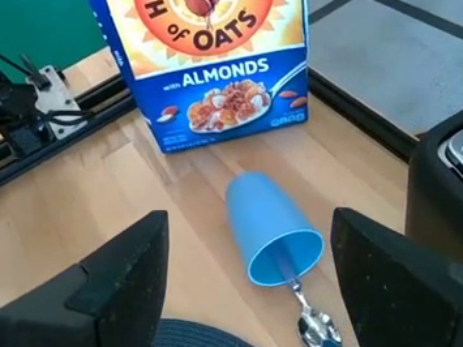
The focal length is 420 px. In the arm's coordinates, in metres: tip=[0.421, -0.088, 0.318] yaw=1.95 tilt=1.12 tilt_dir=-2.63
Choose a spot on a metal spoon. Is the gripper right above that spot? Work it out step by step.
Metal spoon: pixel (318, 333)
Spot straight below the gripper: below the picture
Error right in the picture: about 0.013 m
Error up in the picture: about 0.081 m
Picture right, in the arm's axes = (cos(yaw), sin(yaw)) = (cos(1.95), sin(1.95)) = (-0.370, 0.929)
Picture up, in the arm's axes = (-sin(yaw), cos(yaw)) = (-0.929, -0.370)
Move = error right * picture right + error up * picture up = 0.013 * (-0.370, 0.929) + 0.081 * (-0.929, -0.370) = (-0.080, -0.018) m
Target = tip + move = (0.421, -0.088) + (-0.080, -0.018) = (0.341, -0.106) m
Length of the move = sqrt((-0.080)^2 + (-0.018)^2) = 0.082 m
Lined up (within 0.02 m)? 0.082 >= 0.02, so no
